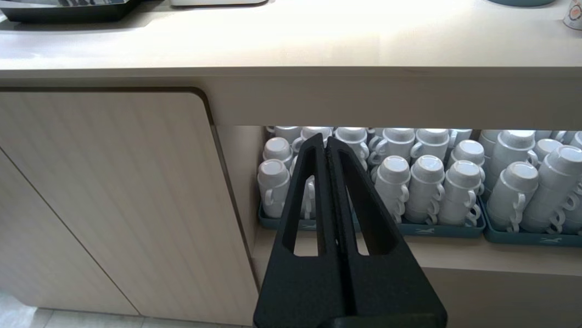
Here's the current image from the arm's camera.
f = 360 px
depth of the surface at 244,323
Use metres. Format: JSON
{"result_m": 1.063}
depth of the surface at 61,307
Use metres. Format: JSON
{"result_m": 1.160}
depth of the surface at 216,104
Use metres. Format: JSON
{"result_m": 0.531}
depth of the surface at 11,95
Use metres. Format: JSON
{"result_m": 0.547}
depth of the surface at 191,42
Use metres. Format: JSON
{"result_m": 0.541}
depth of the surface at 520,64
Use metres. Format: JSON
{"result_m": 0.434}
